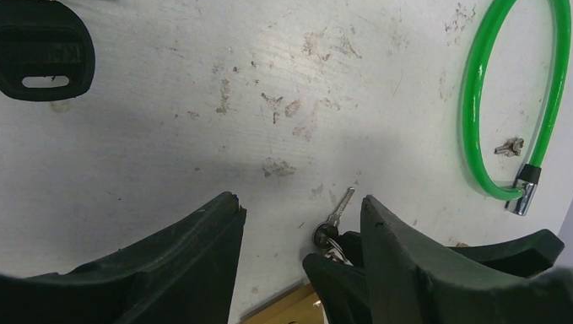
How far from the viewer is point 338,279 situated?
191 millimetres

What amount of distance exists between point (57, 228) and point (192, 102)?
70 mm

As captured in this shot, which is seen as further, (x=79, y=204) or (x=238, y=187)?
(x=238, y=187)

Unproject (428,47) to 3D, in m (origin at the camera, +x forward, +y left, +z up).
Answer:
(0.236, -0.095, 0.076)

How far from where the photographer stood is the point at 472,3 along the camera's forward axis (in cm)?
25.0

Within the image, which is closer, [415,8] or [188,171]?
[188,171]

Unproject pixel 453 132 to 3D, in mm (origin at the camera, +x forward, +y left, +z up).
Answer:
(288, -136, 24)

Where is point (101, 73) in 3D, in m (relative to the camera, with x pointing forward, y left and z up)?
(0.134, 0.066, 0.032)

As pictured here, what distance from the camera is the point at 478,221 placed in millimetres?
375

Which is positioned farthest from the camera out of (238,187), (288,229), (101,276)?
(288,229)

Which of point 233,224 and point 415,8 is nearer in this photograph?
point 233,224

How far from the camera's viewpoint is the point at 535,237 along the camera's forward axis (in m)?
0.155

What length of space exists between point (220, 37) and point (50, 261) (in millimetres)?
110

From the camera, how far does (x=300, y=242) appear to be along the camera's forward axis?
0.224m

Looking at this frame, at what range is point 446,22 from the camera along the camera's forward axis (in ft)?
0.787

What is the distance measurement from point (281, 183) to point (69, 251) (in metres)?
0.100

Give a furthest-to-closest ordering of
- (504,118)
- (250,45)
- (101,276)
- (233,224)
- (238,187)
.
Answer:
(504,118)
(238,187)
(250,45)
(233,224)
(101,276)

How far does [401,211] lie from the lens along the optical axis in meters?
0.280

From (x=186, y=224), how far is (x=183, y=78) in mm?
69

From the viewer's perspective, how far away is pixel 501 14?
0.258 metres

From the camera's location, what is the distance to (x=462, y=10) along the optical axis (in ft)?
0.806

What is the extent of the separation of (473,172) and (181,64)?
26.4cm
